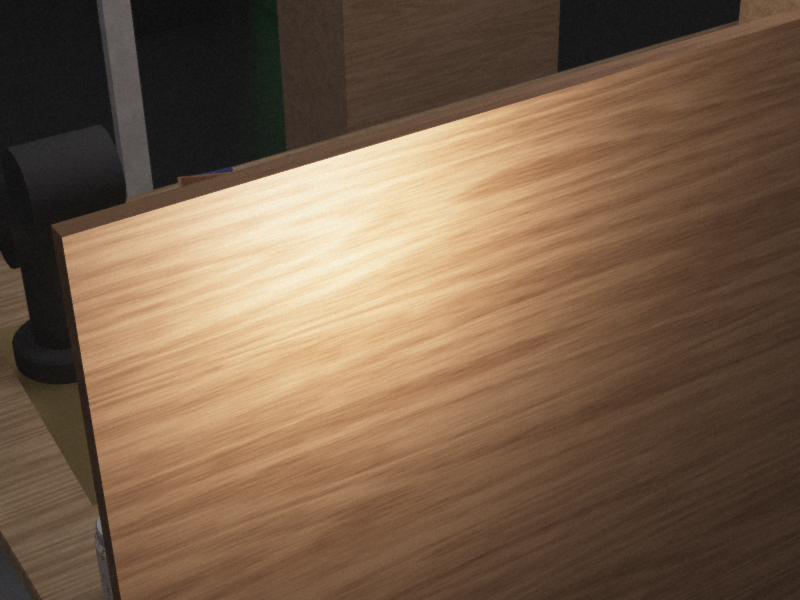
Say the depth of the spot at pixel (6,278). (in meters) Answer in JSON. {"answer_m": 2.03}
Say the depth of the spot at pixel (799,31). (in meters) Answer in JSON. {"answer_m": 1.27}
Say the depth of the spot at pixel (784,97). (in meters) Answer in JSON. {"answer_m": 1.29}
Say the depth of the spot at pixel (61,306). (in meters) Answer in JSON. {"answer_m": 1.79}
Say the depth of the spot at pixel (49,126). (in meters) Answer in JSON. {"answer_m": 4.18}
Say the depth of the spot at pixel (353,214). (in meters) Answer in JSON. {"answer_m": 1.09}
